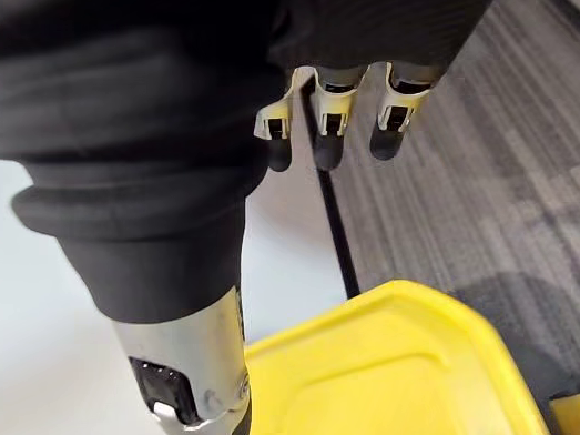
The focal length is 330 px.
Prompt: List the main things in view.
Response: Robot hand, yellow plastic object, white surface, grey striped floor

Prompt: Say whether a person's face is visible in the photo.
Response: No, there is no face.

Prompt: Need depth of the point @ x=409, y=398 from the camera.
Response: 23.2 centimeters.

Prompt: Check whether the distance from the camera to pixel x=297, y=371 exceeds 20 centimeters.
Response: Yes.

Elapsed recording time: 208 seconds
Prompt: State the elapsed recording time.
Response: The elapsed recording time is 208 seconds.

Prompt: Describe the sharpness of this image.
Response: Somewhat blurry, especially up close

